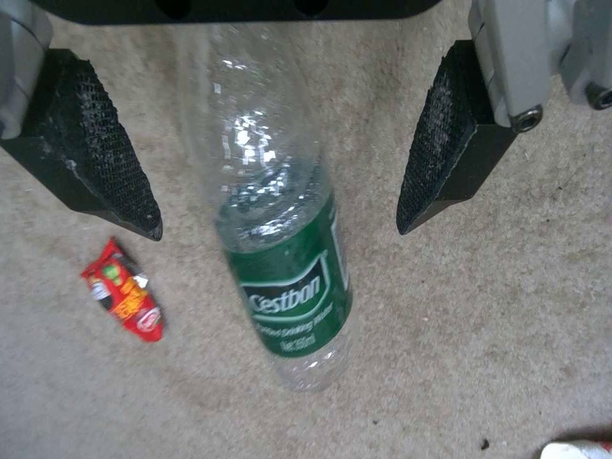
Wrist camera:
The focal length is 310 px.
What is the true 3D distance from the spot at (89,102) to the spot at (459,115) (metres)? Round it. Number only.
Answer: 0.10
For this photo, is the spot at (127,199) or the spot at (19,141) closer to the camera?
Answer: spot at (19,141)
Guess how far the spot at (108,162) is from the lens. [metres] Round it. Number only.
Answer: 0.10
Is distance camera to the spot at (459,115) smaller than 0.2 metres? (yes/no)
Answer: Yes.
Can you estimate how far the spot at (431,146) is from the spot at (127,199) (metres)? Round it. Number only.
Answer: 0.10
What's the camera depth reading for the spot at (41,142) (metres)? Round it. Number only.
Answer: 0.08
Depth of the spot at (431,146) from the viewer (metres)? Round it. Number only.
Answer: 0.10
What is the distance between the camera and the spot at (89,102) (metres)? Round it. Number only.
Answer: 0.09
